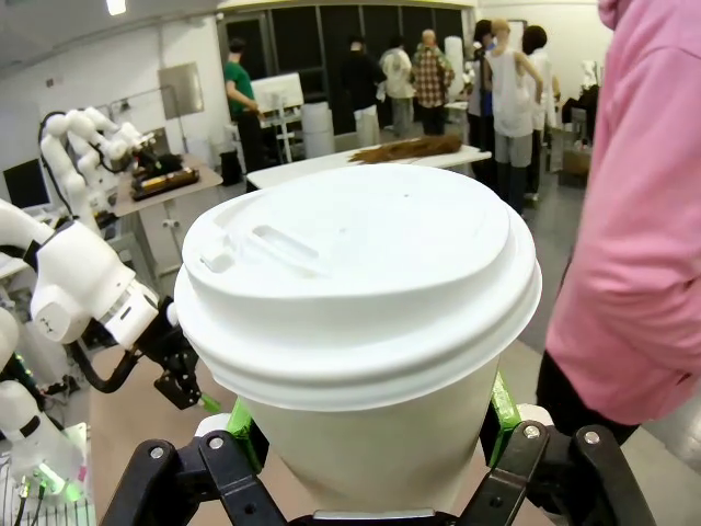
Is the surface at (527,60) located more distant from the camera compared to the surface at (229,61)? No.
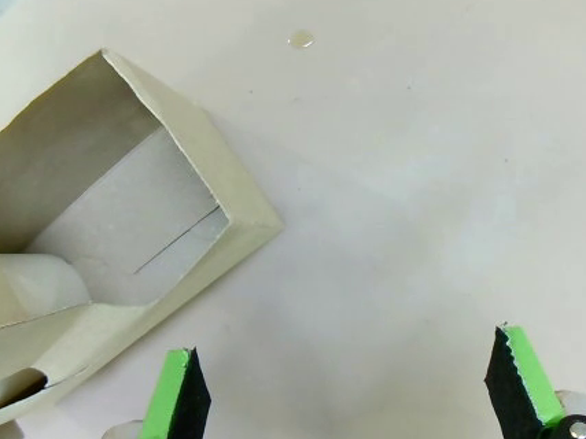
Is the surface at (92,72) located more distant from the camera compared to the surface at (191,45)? No.
